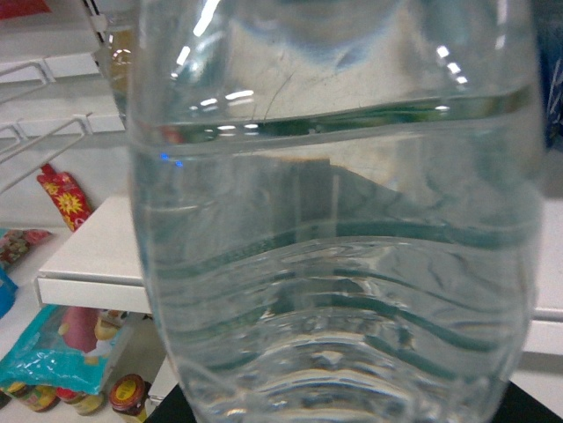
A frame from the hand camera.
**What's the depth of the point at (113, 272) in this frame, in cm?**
Somewhere near 34.7cm.

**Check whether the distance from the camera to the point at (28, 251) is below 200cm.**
yes

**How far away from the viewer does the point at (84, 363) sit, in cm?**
About 51.0cm.

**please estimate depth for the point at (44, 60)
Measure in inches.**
It's about 21.6in away.

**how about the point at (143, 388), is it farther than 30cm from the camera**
yes

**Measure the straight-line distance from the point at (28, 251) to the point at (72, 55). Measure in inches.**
It's about 19.0in.

